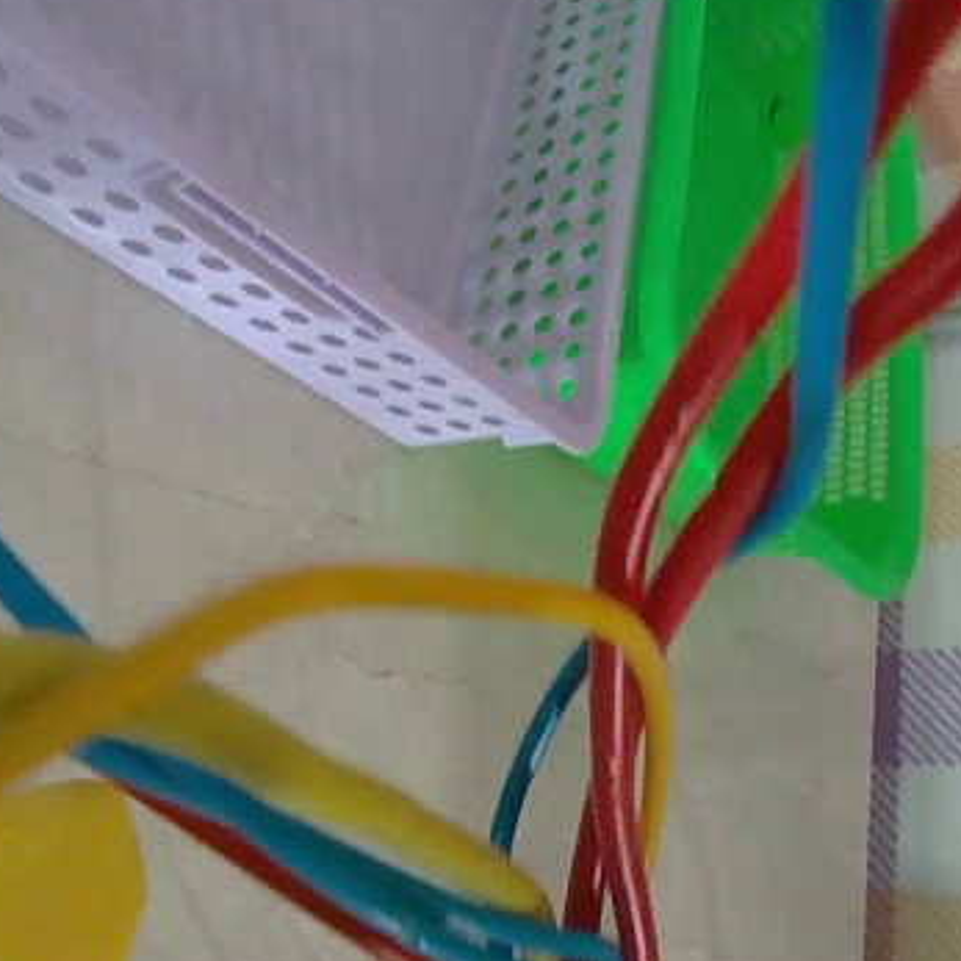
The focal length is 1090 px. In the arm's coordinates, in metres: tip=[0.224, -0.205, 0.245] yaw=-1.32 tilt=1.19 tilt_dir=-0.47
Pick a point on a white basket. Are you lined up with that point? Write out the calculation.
White basket: pixel (294, 29)
Spot straight below the gripper: left of the image
Error right in the image ~ 0.132 m
Error up in the image ~ 0.257 m
Image right, in the arm's axes = (cos(yaw), sin(yaw)) = (cos(-1.32), sin(-1.32)) = (0.248, -0.969)
Image up, in the arm's axes = (-sin(yaw), cos(yaw)) = (0.969, 0.248)
Move = error right * image right + error up * image up = 0.132 * (0.248, -0.969) + 0.257 * (0.969, 0.248) = (0.282, -0.064) m
New position = tip + move = (0.224, -0.205) + (0.282, -0.064) = (0.506, -0.269) m
Distance to move = sqrt(0.282**2 + (-0.064)**2) = 0.289 m
Lined up (within 0.02 m)? 0.289 >= 0.02, so no
